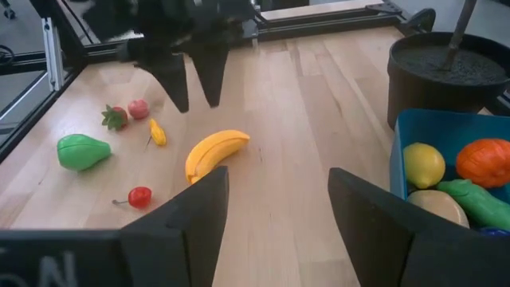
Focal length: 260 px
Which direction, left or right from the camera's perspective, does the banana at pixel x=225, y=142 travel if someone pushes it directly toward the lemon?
right
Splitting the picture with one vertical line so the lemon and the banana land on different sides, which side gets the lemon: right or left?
right
